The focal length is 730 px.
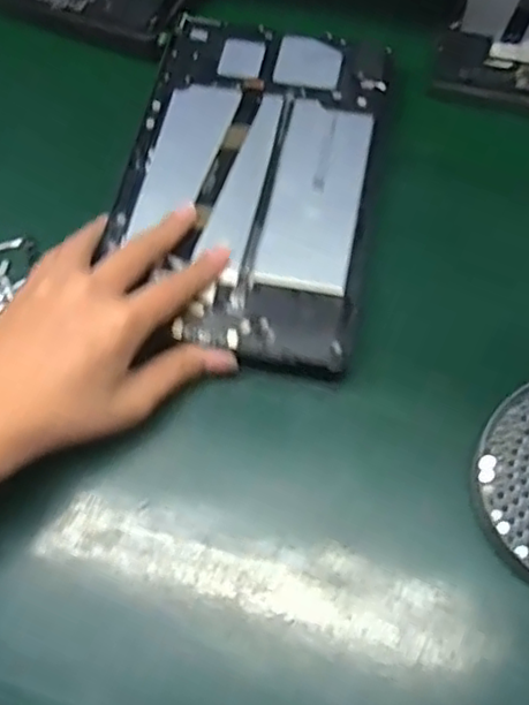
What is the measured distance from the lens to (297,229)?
16.97 inches

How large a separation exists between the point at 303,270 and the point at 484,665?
0.222m

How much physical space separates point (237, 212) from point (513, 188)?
202mm

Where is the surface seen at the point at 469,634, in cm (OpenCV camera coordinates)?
(9.9, 13.6, 36.1)

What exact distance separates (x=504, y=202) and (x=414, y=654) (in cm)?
30.8

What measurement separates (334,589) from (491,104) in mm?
341

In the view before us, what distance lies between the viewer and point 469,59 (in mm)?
512

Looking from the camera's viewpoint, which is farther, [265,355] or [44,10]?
[44,10]

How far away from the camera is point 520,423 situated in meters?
0.394

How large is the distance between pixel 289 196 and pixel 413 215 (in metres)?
0.120

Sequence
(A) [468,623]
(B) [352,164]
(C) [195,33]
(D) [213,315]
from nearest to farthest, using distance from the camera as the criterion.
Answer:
1. (A) [468,623]
2. (D) [213,315]
3. (B) [352,164]
4. (C) [195,33]

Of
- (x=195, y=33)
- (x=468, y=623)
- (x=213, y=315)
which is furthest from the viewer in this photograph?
(x=195, y=33)

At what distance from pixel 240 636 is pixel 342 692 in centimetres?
5.5

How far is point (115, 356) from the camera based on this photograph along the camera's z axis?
14.39 inches

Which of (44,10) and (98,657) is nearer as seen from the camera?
(98,657)

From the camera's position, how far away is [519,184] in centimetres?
50.8

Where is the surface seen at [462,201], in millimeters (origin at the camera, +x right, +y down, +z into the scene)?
(139, -107, 518)

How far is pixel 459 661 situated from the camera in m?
0.356

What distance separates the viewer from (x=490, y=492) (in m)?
0.379

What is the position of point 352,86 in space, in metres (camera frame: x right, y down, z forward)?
(0.057, -0.173, 0.475)

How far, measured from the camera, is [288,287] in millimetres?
413

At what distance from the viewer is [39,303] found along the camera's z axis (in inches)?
14.45
